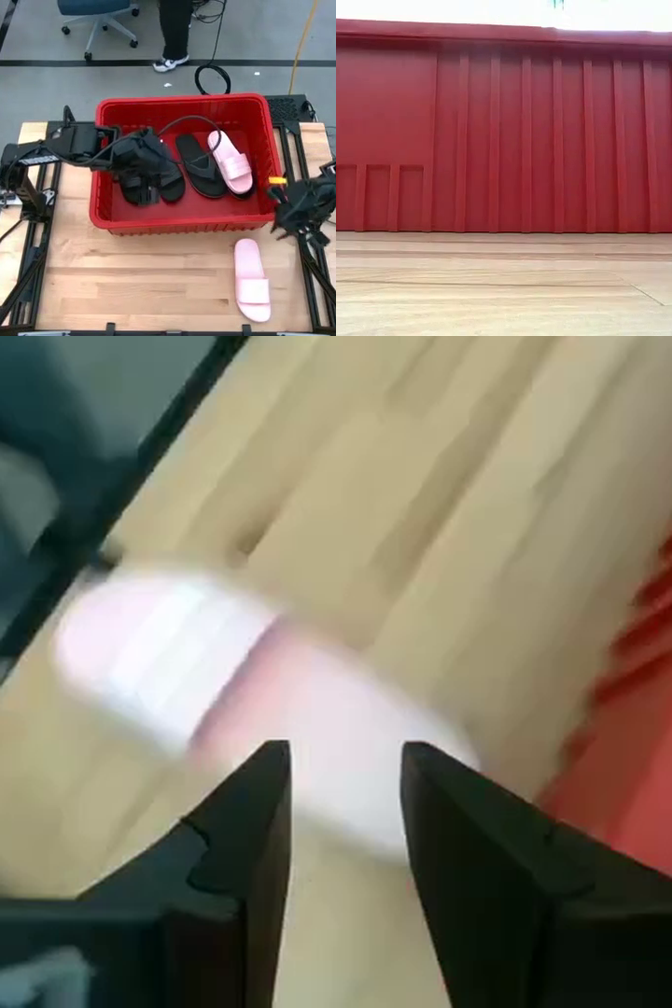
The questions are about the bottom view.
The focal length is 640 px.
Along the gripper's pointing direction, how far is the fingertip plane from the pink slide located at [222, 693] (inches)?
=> approx. 8 inches
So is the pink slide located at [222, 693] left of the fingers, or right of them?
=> left
